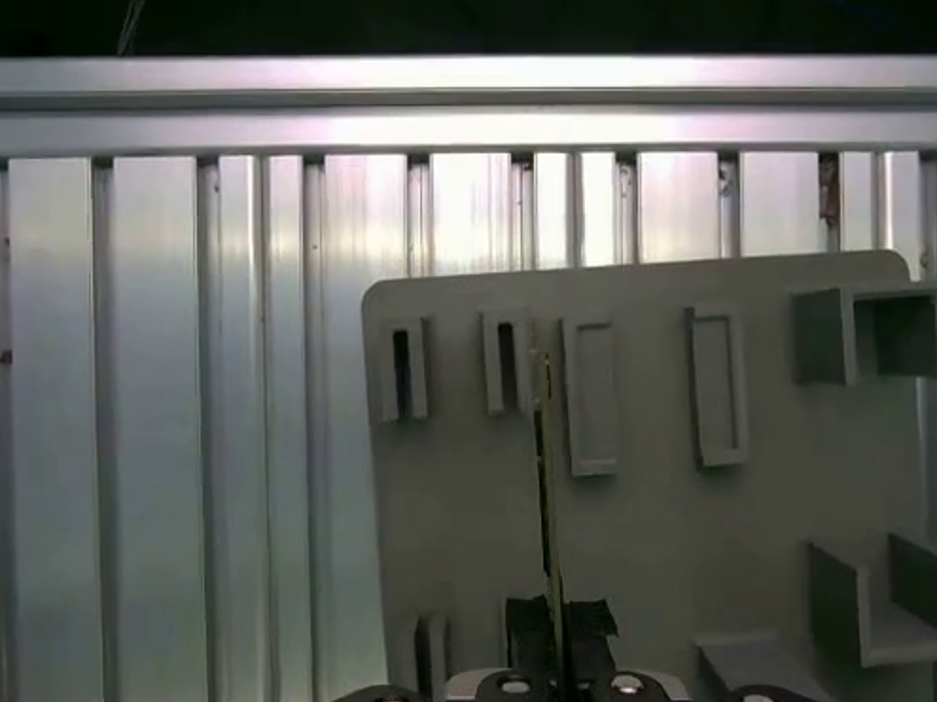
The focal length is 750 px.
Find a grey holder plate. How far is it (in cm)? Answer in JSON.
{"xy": [714, 472], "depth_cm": 28.0}
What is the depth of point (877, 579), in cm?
28.0
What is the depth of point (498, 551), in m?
0.278
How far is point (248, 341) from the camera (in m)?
0.285
